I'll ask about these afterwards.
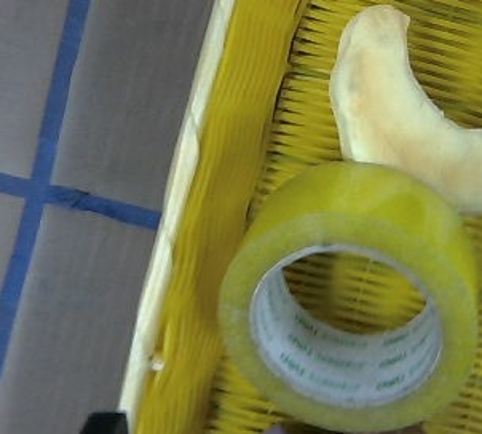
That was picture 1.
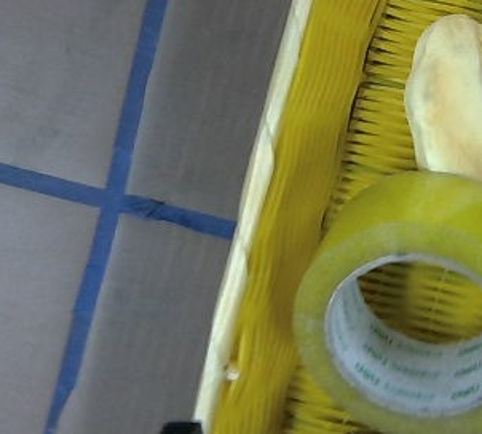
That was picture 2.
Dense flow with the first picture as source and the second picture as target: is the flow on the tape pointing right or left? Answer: right
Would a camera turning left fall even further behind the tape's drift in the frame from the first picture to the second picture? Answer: yes
